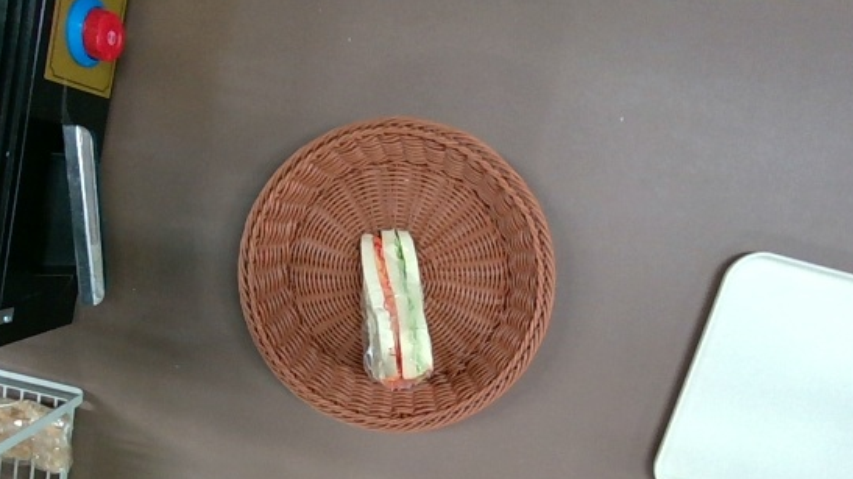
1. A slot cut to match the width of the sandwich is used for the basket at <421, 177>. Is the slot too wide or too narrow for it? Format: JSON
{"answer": "too narrow"}
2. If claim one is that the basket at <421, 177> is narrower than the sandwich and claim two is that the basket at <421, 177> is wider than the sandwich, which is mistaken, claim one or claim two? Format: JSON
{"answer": "claim one"}
